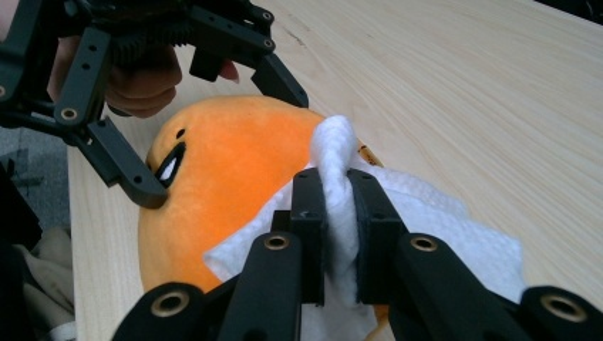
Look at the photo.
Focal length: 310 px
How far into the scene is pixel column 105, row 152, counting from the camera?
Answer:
12.3cm
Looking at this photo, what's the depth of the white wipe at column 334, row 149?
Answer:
10.3cm
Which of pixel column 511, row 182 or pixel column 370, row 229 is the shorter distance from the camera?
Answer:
Pixel column 370, row 229
